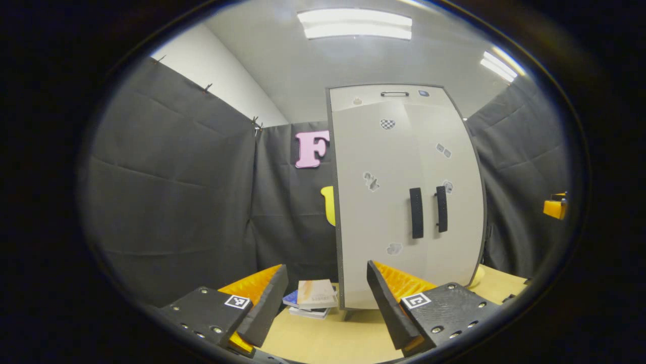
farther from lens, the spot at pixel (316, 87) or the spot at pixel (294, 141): spot at pixel (316, 87)
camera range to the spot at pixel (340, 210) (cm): 51
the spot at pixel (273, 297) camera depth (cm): 9
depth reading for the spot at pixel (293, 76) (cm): 210
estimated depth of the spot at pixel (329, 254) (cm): 109
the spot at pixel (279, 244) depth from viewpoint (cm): 110
